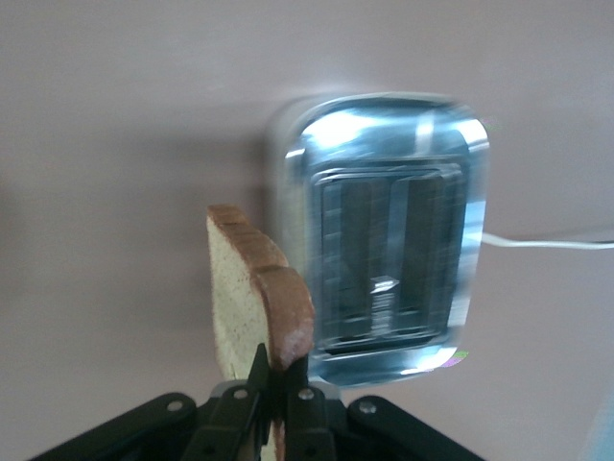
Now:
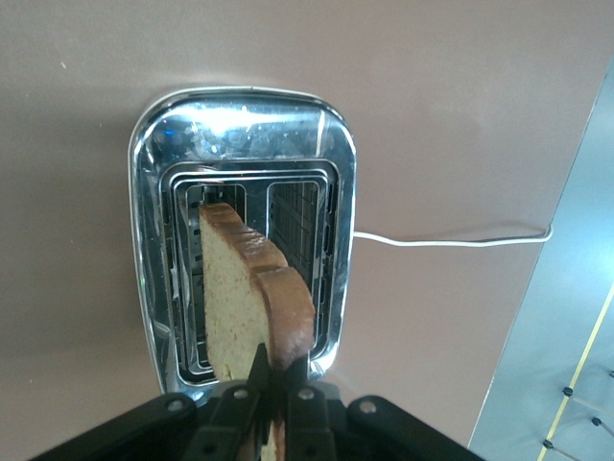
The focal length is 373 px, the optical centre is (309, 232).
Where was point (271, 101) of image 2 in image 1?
[406, 106]
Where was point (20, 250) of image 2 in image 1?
[173, 241]
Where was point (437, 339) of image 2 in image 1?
[545, 346]
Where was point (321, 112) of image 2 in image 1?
[451, 112]
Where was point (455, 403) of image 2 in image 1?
[565, 419]
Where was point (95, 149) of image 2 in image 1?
[234, 156]
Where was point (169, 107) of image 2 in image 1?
[322, 115]
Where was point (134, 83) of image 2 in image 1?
[267, 97]
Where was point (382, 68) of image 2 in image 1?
[492, 69]
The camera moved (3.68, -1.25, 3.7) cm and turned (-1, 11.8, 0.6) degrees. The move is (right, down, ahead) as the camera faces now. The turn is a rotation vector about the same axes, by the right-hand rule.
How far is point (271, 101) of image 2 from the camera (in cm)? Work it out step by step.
In image 1: (406, 106)
Lens distortion: small
Without the rotation = (406, 106) rotated by (1, -11.8, -0.6) degrees = (326, 102)
Shift in x = 326 - 271 = 55 px
Pixels from centre = 326 - 309 = 17 px
Depth = (focal length * move right - pixels from centre * move ahead) / shift = (373 * 3.68 - 17 * 3.7) / 55 = (1372.64 - 62.9) / 55 = 1309.74 / 55 = 23.8 cm
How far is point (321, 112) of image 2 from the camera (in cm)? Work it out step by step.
In image 1: (451, 112)
Lens distortion: small
Without the rotation = (451, 112) rotated by (1, -11.8, -0.6) degrees = (368, 110)
Shift in x = 368 - 321 = 47 px
Pixels from centre = 368 - 309 = 59 px
Depth = (focal length * move right - pixels from centre * move ahead) / shift = (373 * 3.68 - 59 * 3.7) / 47 = (1372.64 - 218.3) / 47 = 1154.34 / 47 = 24.6 cm
